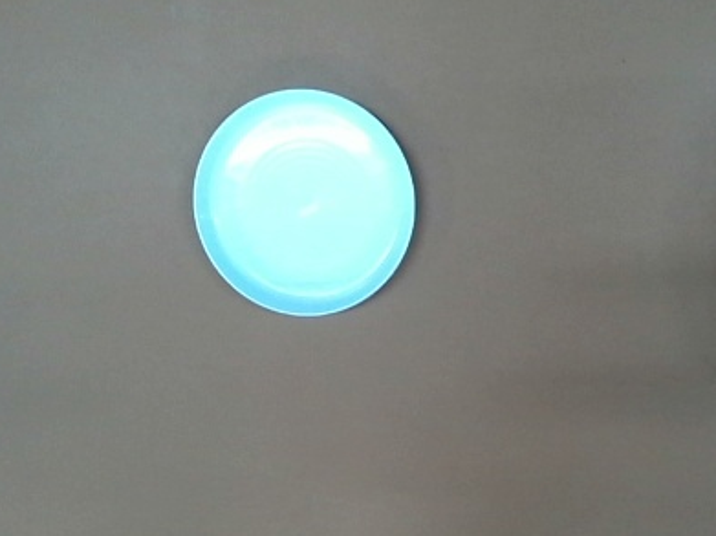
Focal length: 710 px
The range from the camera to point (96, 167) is 64 cm.
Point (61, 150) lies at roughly 65 cm from the camera.
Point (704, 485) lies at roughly 60 cm from the camera.
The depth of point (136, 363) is 66 cm.
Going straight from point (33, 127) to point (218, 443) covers 32 cm.
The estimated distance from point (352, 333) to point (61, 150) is 29 cm.
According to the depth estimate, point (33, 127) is 65 cm from the camera.
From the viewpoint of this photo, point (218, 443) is 66 cm away.
